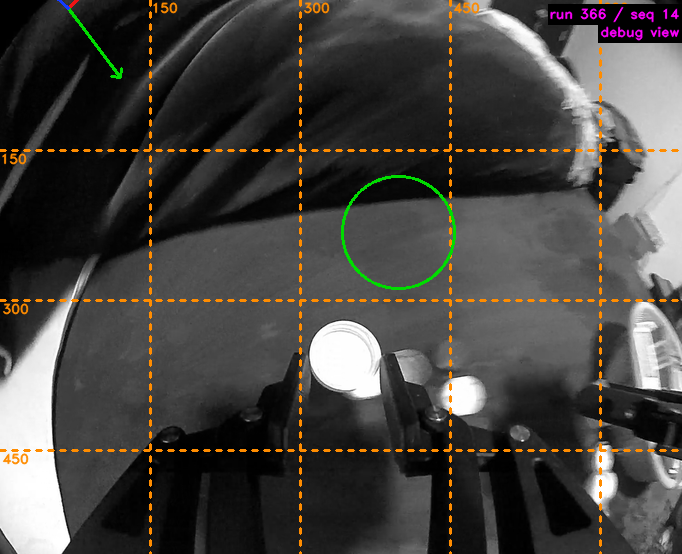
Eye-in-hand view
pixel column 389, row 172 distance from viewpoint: 272 millimeters.
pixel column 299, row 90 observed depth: 179 millimeters.
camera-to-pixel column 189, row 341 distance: 184 millimeters.
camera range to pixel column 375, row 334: 211 millimeters.
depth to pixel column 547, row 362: 215 millimeters.
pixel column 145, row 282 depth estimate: 209 millimeters.
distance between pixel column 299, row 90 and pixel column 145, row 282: 208 millimeters.
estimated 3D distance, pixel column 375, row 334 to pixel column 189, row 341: 143 millimeters.
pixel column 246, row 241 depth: 254 millimeters.
